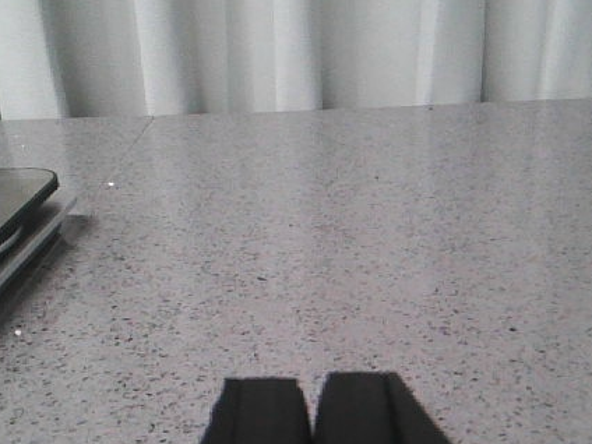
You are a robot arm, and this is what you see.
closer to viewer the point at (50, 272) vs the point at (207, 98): The point at (50, 272).
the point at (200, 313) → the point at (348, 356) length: 8.0 centimeters.
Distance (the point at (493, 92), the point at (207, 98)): 29.6 centimeters.
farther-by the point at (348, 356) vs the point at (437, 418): 3.9 centimeters.
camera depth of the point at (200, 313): 33.0 centimeters.
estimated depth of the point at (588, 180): 47.7 centimeters.
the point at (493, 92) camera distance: 72.0 centimeters.
